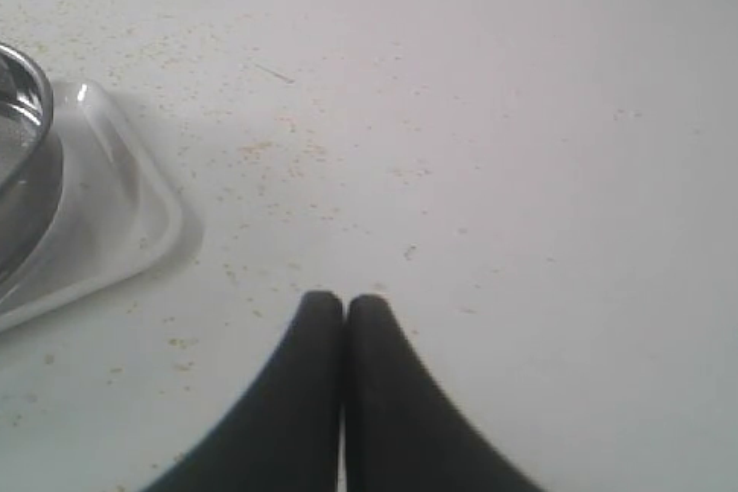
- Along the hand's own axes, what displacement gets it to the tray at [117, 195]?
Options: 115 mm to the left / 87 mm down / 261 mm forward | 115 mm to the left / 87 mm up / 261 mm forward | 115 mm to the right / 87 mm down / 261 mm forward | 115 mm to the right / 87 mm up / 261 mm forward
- 115 mm to the left / 87 mm down / 261 mm forward
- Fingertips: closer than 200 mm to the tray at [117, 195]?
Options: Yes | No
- No
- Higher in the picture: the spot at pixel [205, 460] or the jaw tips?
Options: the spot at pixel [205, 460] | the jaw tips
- the jaw tips
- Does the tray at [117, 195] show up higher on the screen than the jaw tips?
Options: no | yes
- yes
